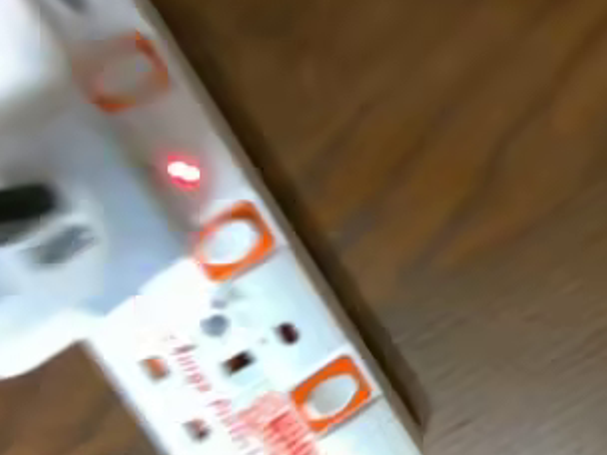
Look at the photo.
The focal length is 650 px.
How far is the red lamp at pixel 180,168 from me, looking through this camera? Answer: 187 millimetres.
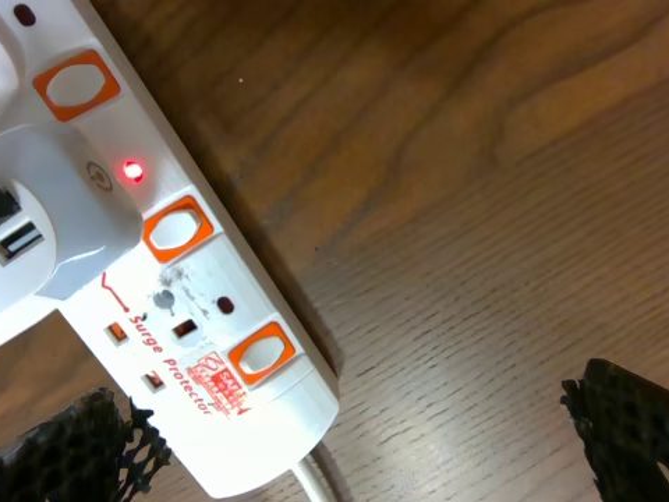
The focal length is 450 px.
How far is the socket strip at pixel 191,299 from me, looking through this camera? Answer: 155 millimetres.
